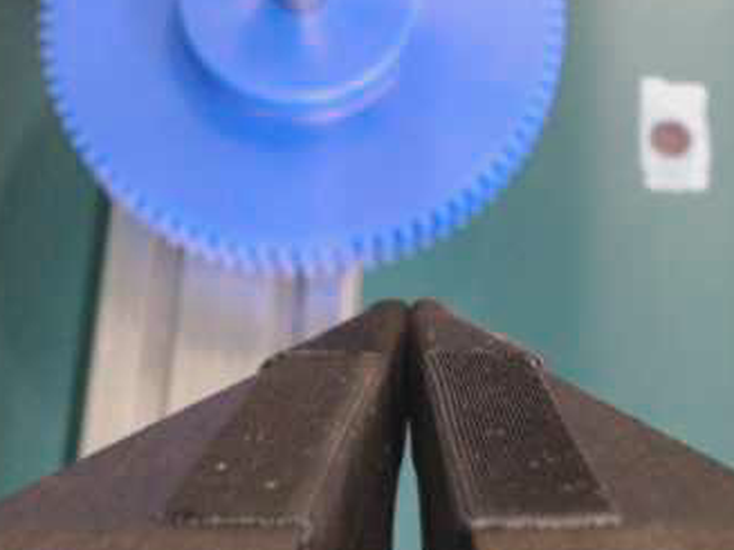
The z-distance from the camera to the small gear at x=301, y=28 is 13 inches.
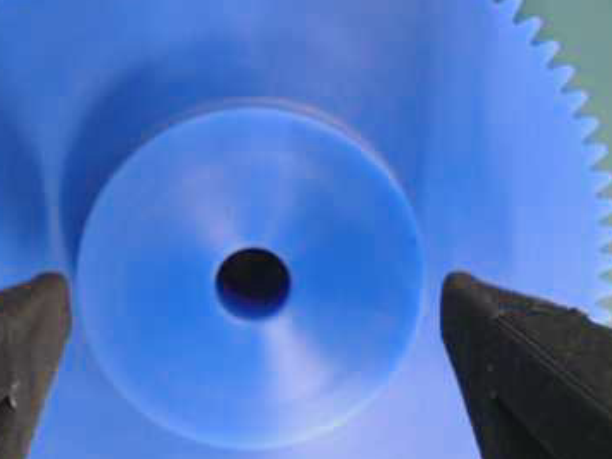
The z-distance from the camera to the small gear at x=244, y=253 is 6 inches.
